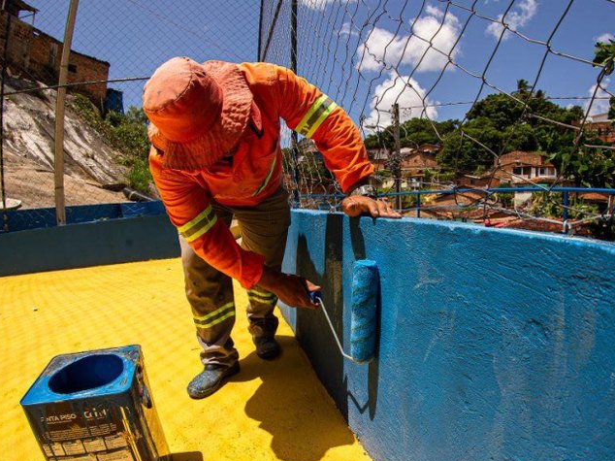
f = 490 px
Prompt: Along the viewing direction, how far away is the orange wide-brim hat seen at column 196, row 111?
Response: The range from the camera to the orange wide-brim hat seen at column 196, row 111 is 1.15m.

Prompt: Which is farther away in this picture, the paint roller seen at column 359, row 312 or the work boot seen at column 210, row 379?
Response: Of the paint roller seen at column 359, row 312 and the work boot seen at column 210, row 379, the more remote from the camera is the work boot.

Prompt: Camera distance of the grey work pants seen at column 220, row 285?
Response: From the viewpoint of this photo, the grey work pants seen at column 220, row 285 is 1.84m away.

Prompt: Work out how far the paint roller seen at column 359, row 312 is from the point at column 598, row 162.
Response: As the crow flies, the paint roller seen at column 359, row 312 to the point at column 598, row 162 is 1.79m.

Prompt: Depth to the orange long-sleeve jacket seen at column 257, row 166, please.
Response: The camera is separated from the orange long-sleeve jacket seen at column 257, row 166 by 1.52m.

